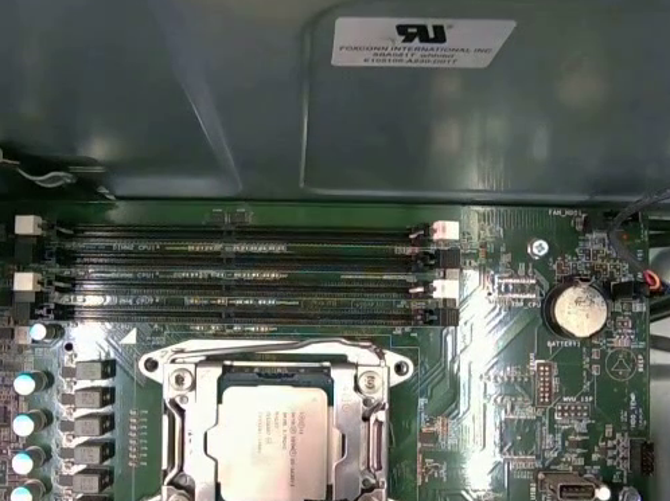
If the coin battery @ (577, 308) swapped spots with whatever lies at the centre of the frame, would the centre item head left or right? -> right
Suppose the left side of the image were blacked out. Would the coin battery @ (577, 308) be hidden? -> no
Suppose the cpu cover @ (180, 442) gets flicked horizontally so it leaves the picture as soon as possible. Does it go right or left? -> left
